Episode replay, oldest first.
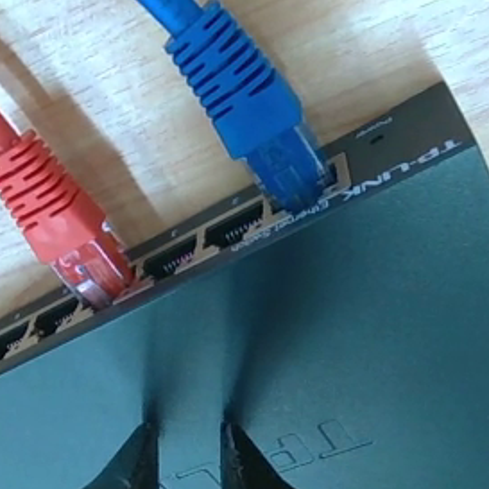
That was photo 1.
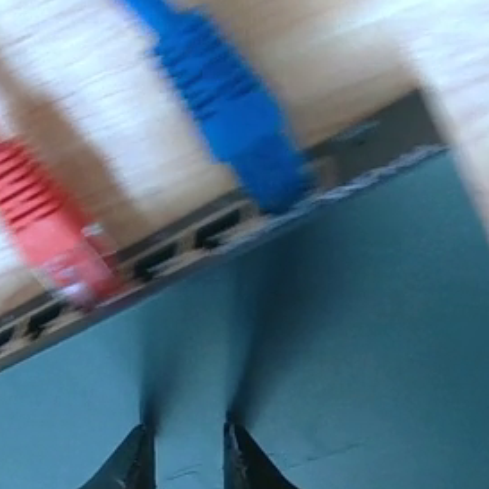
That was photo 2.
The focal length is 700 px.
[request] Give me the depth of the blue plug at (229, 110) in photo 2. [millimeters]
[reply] ~109 mm.
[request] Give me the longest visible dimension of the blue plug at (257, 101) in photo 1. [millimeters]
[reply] ~34 mm.
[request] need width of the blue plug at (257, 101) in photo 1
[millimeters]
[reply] ~13 mm.
